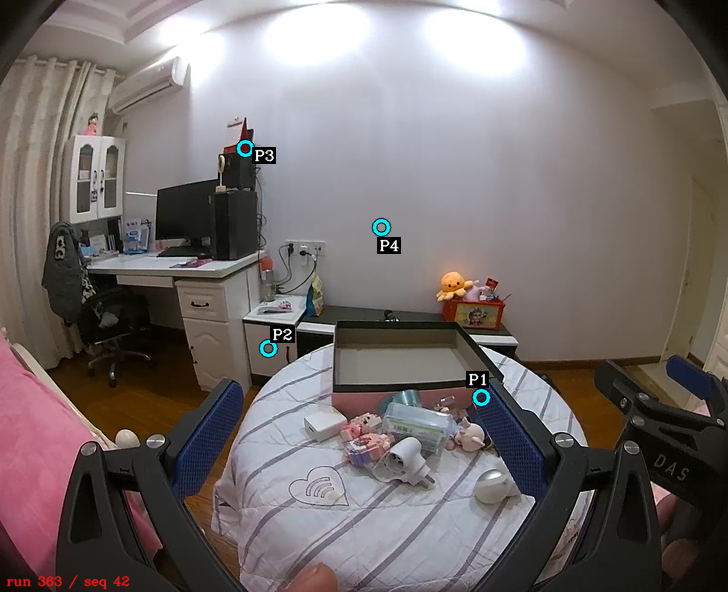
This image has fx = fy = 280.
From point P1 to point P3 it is 161 centimetres.
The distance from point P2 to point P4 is 92 centimetres.
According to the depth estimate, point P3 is 129 centimetres from the camera.
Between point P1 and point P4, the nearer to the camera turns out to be point P1.
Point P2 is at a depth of 144 centimetres.
